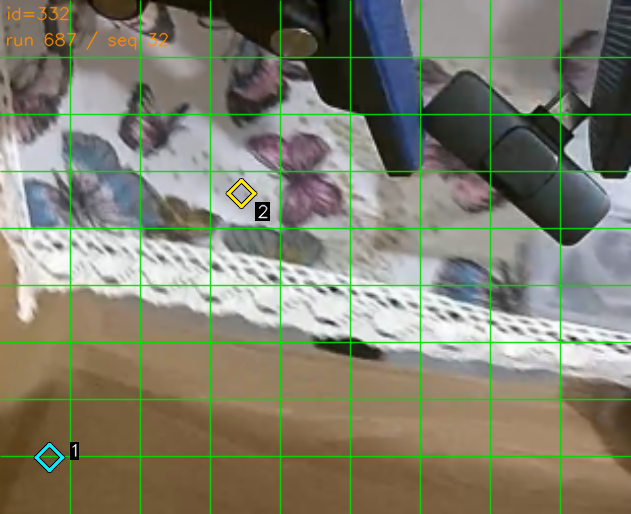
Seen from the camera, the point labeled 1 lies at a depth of 34.5 centimeters.
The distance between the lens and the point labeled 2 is 30.3 centimeters.
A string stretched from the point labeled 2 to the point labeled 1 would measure 20.7 centimeters.
